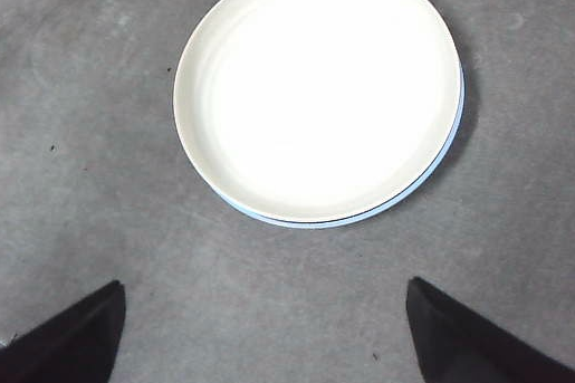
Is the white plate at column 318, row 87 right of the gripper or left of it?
right
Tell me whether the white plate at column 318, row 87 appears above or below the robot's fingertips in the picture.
above
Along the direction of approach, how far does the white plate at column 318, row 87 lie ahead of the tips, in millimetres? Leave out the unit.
285
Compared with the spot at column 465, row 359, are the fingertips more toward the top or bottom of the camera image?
top
